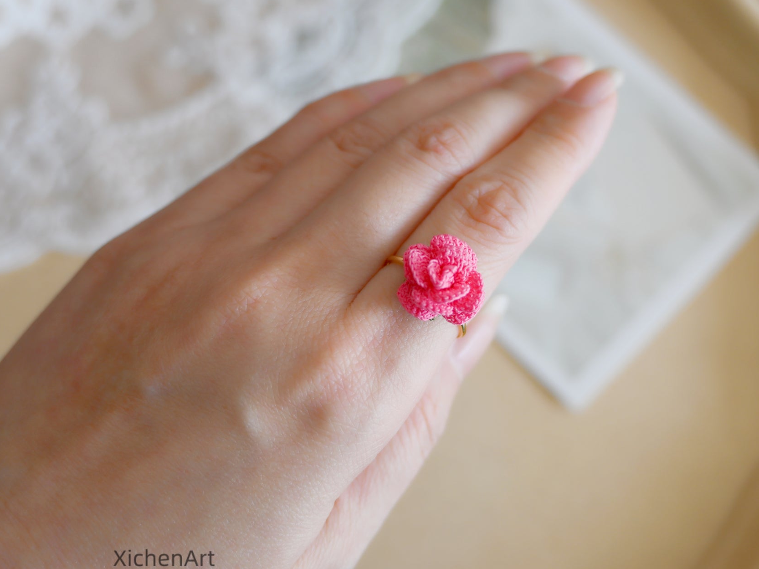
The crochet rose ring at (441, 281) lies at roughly 13 centimeters from the camera.
